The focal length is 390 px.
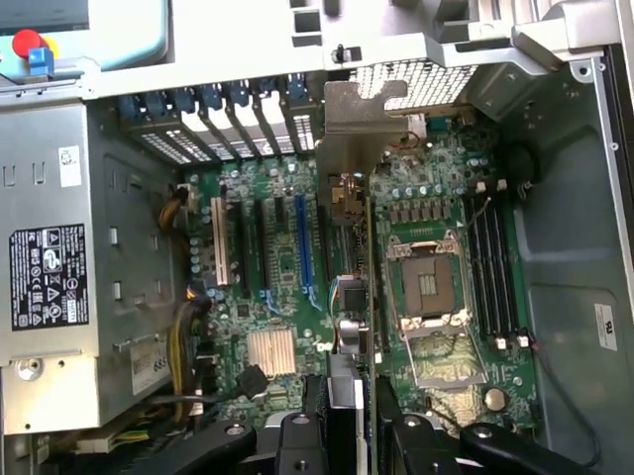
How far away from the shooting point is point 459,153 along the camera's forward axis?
1.270ft

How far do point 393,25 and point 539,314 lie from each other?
0.330 metres

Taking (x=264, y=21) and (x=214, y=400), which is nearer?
(x=214, y=400)

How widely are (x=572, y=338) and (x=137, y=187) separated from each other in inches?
14.50

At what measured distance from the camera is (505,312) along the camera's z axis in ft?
1.217

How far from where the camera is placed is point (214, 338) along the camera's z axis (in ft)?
1.260

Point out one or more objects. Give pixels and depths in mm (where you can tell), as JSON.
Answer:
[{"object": "gpu", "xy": [359, 129]}, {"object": "motherboard", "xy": [287, 297], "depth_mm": 385}]

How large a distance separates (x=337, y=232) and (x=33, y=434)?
0.931 feet

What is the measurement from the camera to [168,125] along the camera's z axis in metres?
0.293

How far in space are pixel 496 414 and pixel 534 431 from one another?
0.039 metres

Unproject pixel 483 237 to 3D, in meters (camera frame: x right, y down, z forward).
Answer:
(0.163, -0.004, 0.378)

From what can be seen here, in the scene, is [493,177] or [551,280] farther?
[493,177]

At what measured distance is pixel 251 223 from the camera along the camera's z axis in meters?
0.393

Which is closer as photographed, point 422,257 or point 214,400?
point 214,400

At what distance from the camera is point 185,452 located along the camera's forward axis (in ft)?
0.273

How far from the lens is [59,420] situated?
24.0 cm

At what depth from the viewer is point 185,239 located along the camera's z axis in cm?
38.9

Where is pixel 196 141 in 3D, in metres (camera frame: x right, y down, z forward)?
(-0.102, -0.087, 0.333)
